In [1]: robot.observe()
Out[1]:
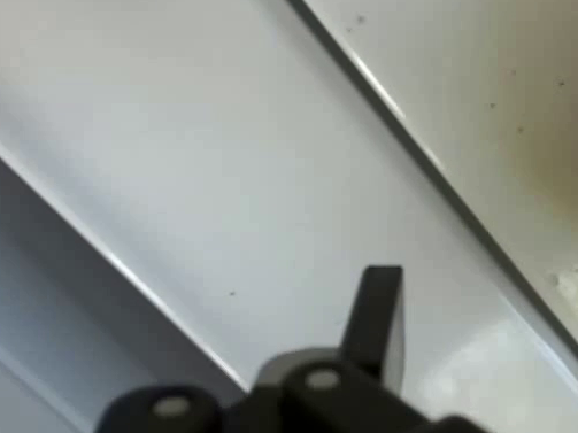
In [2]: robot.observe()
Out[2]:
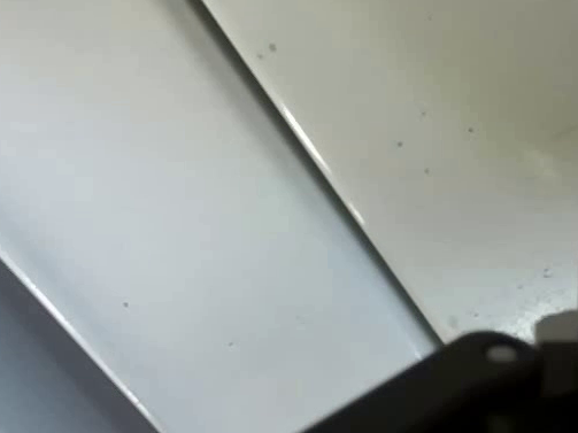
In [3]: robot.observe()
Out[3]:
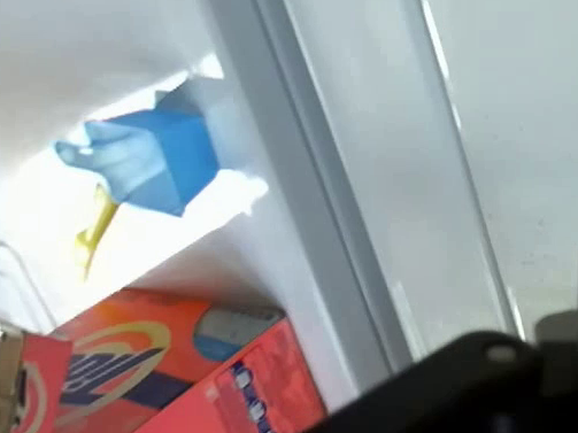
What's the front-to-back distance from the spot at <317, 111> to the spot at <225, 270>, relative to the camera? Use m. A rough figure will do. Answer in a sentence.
Measured from the camera, the spot at <225, 270> sits behind the spot at <317, 111> by 0.12 m.
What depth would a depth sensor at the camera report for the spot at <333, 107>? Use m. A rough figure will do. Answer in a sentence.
Relative to the camera, the spot at <333, 107> sits at a depth of 0.48 m.
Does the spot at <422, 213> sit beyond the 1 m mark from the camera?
no
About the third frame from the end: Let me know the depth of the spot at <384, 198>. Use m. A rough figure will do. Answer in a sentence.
The camera is separated from the spot at <384, 198> by 0.24 m.
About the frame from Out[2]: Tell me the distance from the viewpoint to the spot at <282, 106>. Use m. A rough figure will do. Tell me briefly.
The scene depth at the spot at <282, 106> is 0.24 m.
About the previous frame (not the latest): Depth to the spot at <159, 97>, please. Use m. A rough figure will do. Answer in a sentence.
The image puts the spot at <159, 97> at a depth of 0.24 m.
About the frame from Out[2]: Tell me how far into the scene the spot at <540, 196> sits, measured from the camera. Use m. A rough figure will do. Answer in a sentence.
The range from the camera to the spot at <540, 196> is 0.24 m.
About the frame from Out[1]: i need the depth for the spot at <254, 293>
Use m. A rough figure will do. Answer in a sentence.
The estimated depth of the spot at <254, 293> from the camera is 0.25 m.
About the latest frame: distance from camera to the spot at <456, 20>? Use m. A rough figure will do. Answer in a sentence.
The range from the camera to the spot at <456, 20> is 0.39 m.
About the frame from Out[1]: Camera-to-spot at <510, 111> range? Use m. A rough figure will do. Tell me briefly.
The depth of the spot at <510, 111> is 0.23 m.
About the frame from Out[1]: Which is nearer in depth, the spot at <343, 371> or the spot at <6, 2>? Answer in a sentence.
In the depth comparison of the spot at <343, 371> and the spot at <6, 2>, the closer one is the spot at <343, 371>.
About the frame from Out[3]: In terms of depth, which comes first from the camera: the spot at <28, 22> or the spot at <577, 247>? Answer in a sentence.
From the camera's viewpoint, the closer of the spot at <28, 22> and the spot at <577, 247> is the spot at <577, 247>.
